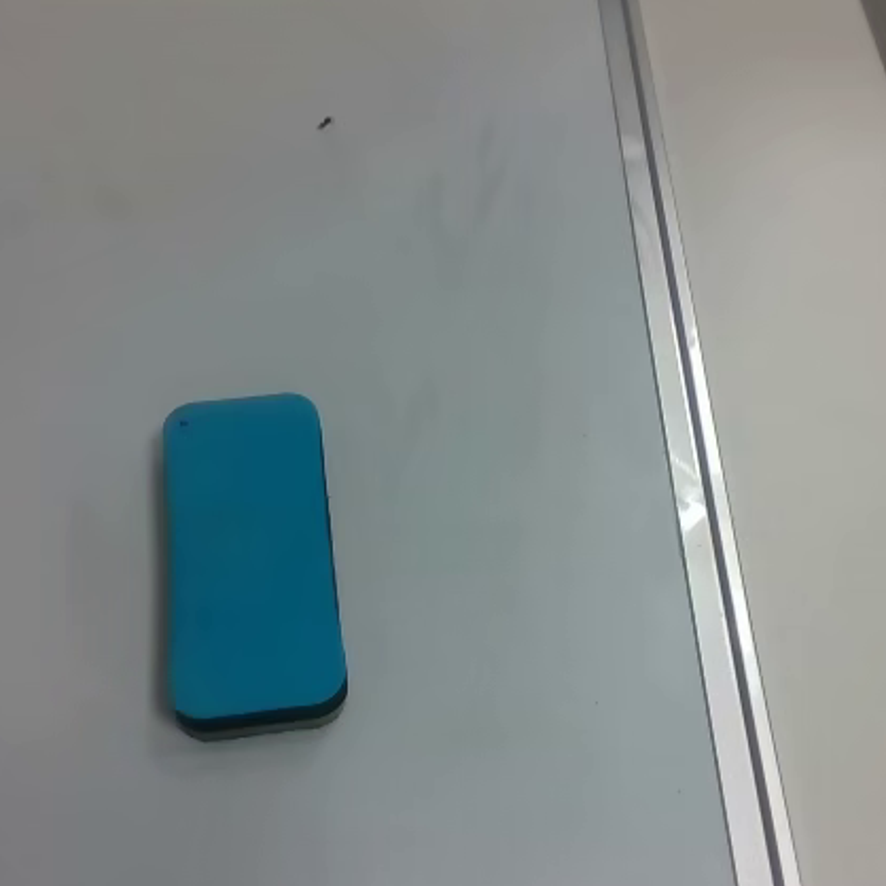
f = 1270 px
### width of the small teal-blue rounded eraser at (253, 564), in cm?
roughly 4.8cm

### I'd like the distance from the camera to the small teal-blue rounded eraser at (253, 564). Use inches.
About 14.9in.

